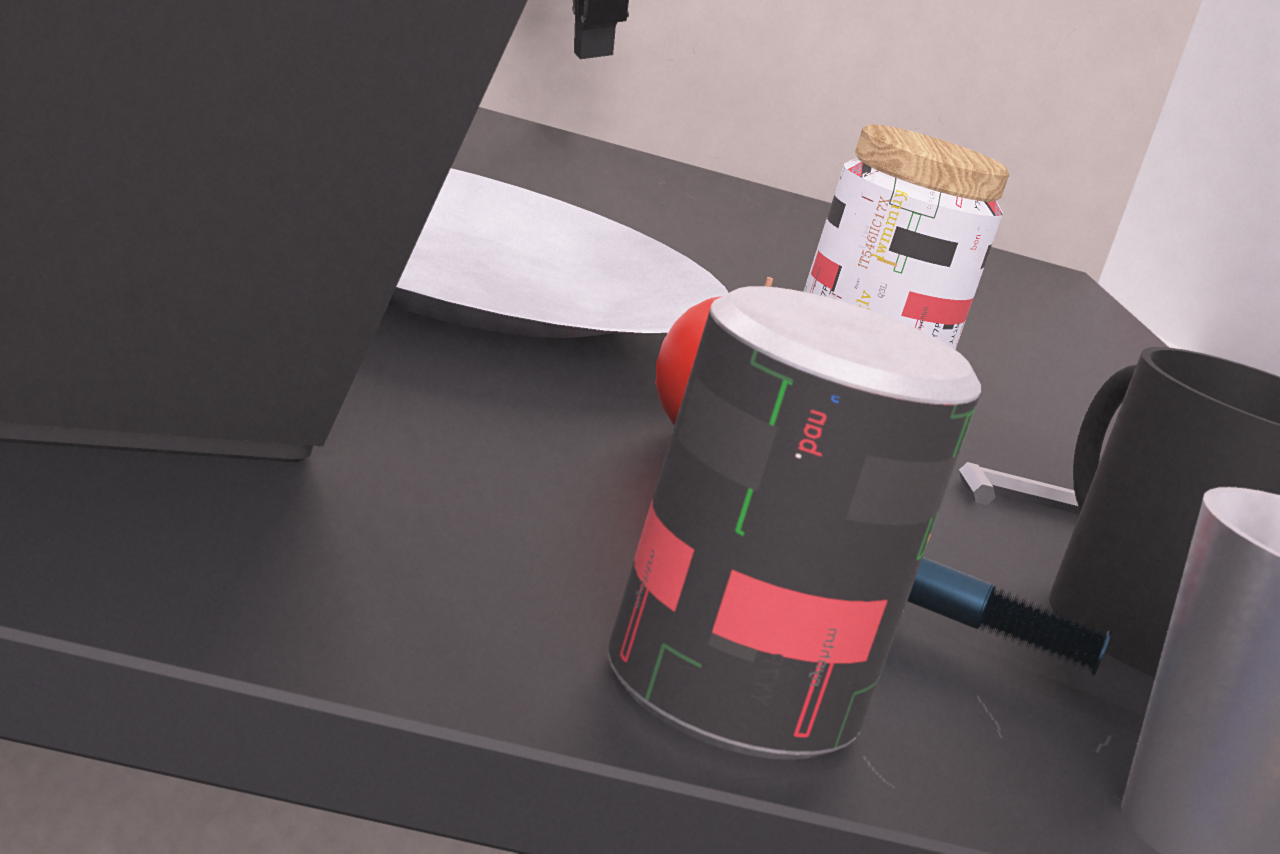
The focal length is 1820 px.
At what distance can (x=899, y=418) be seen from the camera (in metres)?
0.45

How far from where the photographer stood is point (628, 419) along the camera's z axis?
2.367ft

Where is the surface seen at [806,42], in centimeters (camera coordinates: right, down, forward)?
(12.0, -27.7, 131.1)

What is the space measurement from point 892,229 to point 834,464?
37.7cm

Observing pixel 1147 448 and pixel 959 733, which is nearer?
pixel 959 733

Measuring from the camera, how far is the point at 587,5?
3.591 feet

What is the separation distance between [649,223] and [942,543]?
45.4 cm

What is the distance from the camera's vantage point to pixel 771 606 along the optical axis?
0.46m

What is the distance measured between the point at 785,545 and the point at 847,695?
50mm

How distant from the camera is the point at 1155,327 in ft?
18.48

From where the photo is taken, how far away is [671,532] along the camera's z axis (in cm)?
47.5

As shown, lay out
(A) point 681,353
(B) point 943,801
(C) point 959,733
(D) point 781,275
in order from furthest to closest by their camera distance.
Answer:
(D) point 781,275
(A) point 681,353
(C) point 959,733
(B) point 943,801

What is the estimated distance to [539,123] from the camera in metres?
1.32

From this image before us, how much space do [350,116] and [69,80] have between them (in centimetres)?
7.4

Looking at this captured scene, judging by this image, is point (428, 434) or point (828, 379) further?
point (428, 434)

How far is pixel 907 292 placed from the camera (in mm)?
814

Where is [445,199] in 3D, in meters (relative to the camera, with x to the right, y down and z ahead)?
(-0.101, -0.118, 0.942)
